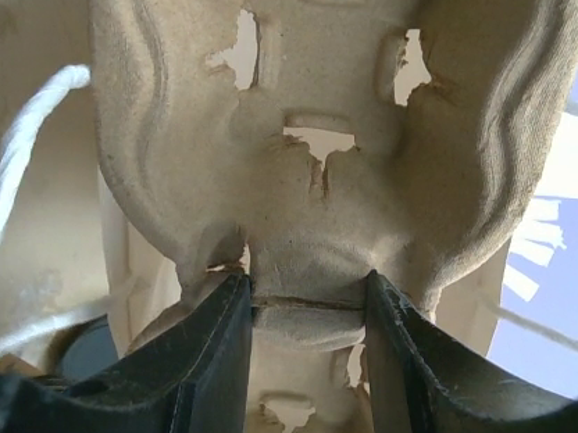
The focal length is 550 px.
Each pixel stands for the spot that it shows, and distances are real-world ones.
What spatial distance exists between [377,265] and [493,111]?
49 millimetres

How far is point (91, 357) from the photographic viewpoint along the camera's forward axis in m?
0.39

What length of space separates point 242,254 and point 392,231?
40 millimetres

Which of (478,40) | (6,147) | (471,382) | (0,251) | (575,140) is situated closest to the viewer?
(471,382)

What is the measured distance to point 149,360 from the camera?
89 millimetres

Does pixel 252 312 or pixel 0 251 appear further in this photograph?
pixel 0 251

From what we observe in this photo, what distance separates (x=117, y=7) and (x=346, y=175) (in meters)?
0.07

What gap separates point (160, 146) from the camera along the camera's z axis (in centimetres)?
12.9

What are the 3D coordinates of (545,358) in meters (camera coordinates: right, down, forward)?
(0.326, 0.181, 0.675)

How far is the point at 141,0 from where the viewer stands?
0.372ft

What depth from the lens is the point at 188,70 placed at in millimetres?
129

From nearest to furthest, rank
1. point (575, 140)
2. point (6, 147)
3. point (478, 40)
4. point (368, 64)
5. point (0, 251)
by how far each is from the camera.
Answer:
point (478, 40)
point (368, 64)
point (6, 147)
point (0, 251)
point (575, 140)

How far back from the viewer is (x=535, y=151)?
0.12 metres

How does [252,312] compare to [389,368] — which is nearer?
[389,368]

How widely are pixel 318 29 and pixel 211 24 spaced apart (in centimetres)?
2.9

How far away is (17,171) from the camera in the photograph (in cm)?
32.0

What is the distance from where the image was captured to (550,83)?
115mm

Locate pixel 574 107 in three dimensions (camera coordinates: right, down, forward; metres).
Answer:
(0.428, -0.163, 0.795)

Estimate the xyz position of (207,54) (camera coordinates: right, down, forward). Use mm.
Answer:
(-20, -40, 135)

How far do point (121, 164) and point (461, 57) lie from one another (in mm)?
84

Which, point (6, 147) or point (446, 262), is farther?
point (6, 147)

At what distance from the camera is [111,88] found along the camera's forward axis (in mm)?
119

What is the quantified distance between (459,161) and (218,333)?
0.07 metres
